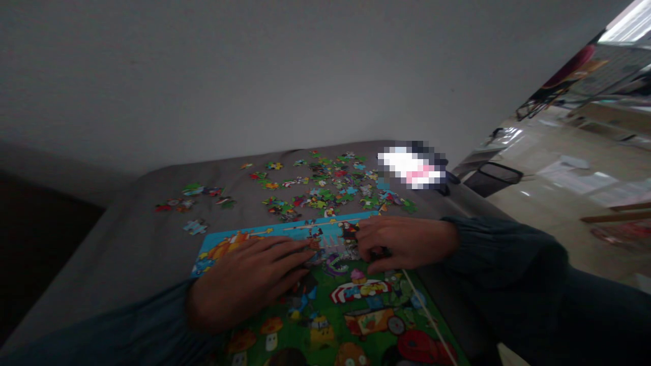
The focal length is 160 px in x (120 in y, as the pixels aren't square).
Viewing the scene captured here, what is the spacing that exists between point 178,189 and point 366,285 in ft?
1.35

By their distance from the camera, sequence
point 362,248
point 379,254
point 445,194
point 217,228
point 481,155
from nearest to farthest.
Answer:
point 362,248, point 379,254, point 217,228, point 445,194, point 481,155

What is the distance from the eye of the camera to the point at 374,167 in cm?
40.7

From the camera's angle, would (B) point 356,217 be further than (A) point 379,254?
Yes

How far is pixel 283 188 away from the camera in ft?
1.14

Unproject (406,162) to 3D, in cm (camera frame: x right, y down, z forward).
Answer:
(22.8, -8.4, 48.7)

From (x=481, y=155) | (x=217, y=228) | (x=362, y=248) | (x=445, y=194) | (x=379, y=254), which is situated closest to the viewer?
(x=362, y=248)

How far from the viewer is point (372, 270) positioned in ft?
0.71

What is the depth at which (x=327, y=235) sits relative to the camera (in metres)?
0.27

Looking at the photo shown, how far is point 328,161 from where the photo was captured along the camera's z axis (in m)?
0.42

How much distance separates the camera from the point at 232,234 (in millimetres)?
268

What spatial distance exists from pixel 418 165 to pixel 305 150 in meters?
0.33

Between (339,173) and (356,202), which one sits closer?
(356,202)

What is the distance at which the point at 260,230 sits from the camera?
27.5 cm

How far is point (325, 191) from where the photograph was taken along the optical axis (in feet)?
1.12

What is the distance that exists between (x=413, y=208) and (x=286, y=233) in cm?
24.2

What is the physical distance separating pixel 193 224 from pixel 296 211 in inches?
6.92

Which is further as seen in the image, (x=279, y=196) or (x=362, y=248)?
(x=279, y=196)

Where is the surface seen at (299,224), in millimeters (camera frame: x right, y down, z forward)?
(-54, 96, 285)

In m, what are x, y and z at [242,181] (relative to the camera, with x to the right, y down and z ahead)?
(-0.191, -0.006, 0.354)

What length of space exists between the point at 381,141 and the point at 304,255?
45.3 centimetres

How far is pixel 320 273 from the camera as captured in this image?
0.22 m

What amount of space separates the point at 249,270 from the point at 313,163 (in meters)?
0.31
